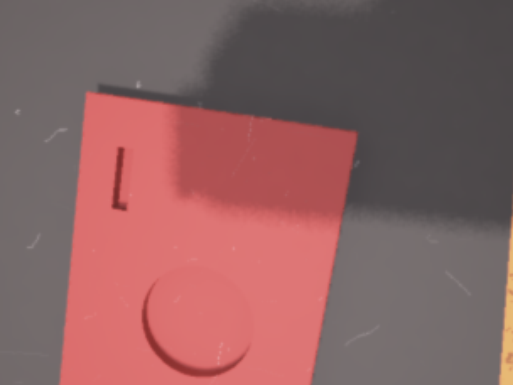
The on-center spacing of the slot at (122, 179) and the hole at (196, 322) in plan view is 0.075m.
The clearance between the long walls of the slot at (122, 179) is 0.008m.
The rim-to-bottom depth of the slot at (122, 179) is 0.008m.
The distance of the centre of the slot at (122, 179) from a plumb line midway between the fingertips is 0.087m.
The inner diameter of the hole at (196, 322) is 0.055m.
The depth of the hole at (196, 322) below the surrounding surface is 0.008m.
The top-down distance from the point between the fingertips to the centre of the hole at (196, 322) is 0.047m.
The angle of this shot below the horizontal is 77°.
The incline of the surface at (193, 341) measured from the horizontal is 0°.
